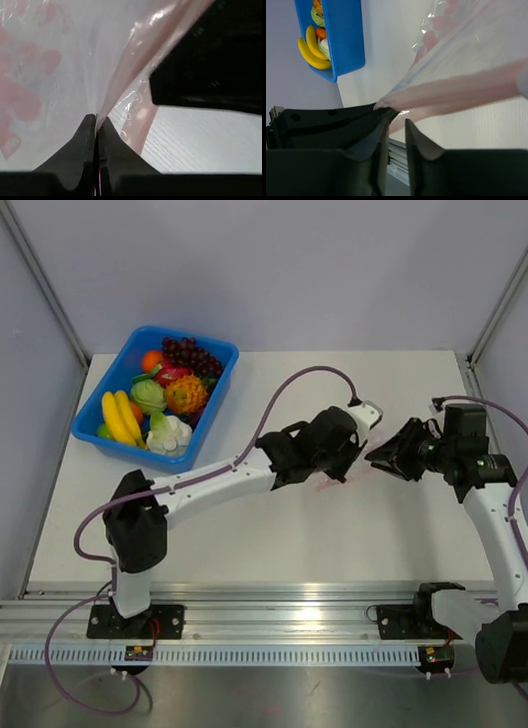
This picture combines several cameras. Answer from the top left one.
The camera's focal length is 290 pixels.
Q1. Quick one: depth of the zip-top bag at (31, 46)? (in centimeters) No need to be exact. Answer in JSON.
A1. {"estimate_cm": 31}

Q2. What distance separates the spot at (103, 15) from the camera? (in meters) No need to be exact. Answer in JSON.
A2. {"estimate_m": 0.33}

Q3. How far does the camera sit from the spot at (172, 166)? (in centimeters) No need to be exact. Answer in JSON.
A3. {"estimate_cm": 33}

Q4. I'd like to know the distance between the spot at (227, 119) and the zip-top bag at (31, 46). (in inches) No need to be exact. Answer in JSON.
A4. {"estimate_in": 9}

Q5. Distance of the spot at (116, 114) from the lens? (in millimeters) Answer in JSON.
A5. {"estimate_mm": 324}

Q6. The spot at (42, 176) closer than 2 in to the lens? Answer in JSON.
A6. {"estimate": true}

